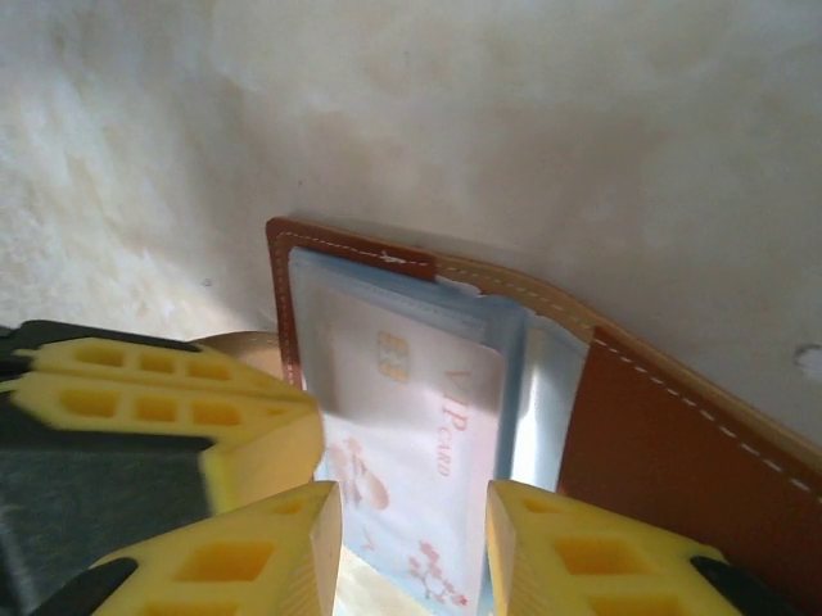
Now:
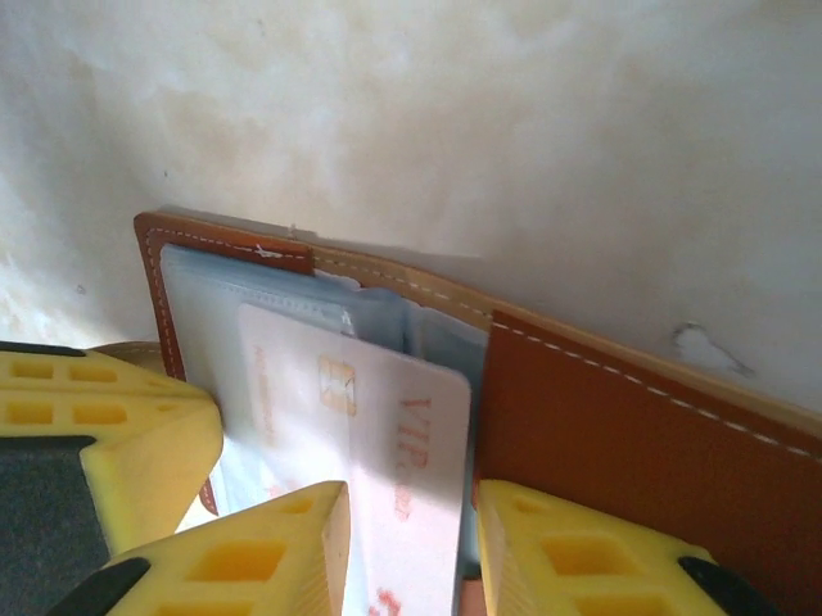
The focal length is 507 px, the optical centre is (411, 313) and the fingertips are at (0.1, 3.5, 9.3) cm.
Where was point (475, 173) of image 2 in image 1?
[602, 194]
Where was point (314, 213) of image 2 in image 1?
[440, 224]
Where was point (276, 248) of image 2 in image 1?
[401, 255]
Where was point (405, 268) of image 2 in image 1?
[525, 279]
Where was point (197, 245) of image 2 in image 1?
[324, 249]
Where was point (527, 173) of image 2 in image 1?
[655, 196]
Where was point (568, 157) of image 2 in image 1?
[699, 181]
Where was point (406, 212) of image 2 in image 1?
[530, 227]
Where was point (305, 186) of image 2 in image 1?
[433, 200]
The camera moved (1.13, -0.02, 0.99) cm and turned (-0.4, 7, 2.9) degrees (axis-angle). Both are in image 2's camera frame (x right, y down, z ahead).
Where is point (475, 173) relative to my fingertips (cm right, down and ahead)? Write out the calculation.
Same point in image 1: (602, 194)
Lens distortion: small
Without the rotation = (602, 194) rotated by (0.4, -7, -2.9) degrees = (528, 187)
Disparity in x = 528 − 475 = 53 px
Pixels from centre = 528 − 411 = 117 px
Depth = (focal length × move right − pixels from centre × move ahead) / disparity = (507 × 1.13 − 117 × 0.99) / 53 = (572.91 − 115.83) / 53 = 457.08 / 53 = 8.6 cm
Right of the camera = (x − centre x) × depth / focal length = (475 − 411) × 8.6 / 507 = 1.1 cm
Down from the camera = (y − centre y) × depth / focal length = (173 − 313) × 8.6 / 507 = -2.4 cm
Offset = (right, down, depth) − fingertips = (1.1, -2.4, 8.6) − (0.1, 3.5, 9.3) = (1.0, -5.9, -0.7) cm
Would closing now pinch that exact spot? no
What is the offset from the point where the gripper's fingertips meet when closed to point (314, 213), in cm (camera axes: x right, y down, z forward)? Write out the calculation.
Same point in image 1: (440, 224)
Lens distortion: small
Without the rotation = (440, 224) rotated by (0.4, -7, -2.9) degrees = (373, 220)
Disparity in x = 373 − 314 = 59 px
Pixels from centre = 373 − 411 = -38 px
Depth = (focal length × move right − pixels from centre × move ahead) / disparity = (507 × 1.13 − (-38) × 0.99) / 59 = (572.91 − (-37.62)) / 59 = 610.53 / 59 = 10.3 cm
Right of the camera = (x − centre x) × depth / focal length = (314 − 411) × 10.3 / 507 = -2.0 cm
Down from the camera = (y − centre y) × depth / focal length = (213 − 313) × 10.3 / 507 = -2.0 cm
Offset = (right, down, depth) − fingertips = (-2.0, -2.0, 10.3) − (0.1, 3.5, 9.3) = (-2.1, -5.5, 1.0) cm
Would closing now pinch that exact spot? no
